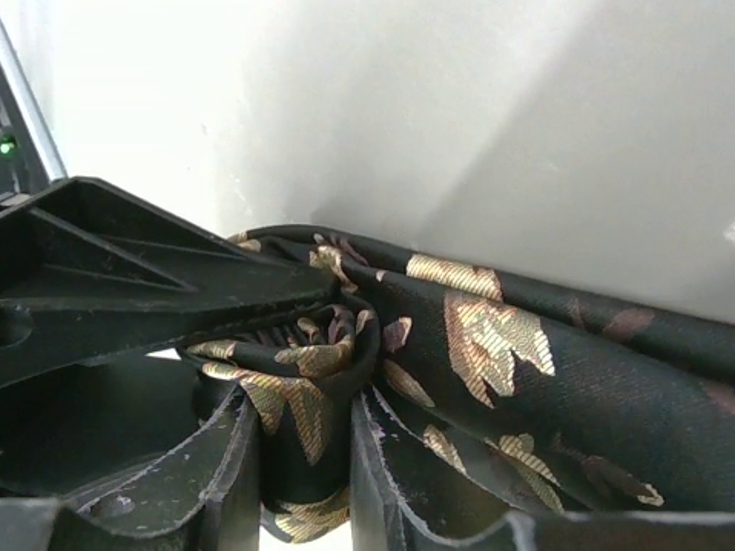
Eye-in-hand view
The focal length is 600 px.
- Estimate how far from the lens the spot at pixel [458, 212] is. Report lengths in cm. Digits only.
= 12.6
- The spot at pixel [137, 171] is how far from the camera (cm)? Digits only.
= 27.6
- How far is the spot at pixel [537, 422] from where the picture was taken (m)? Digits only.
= 0.110
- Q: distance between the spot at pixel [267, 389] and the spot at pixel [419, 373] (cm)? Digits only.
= 3.4
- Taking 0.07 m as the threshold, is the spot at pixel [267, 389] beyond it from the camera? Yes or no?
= yes
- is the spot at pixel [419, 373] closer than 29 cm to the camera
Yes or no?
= yes
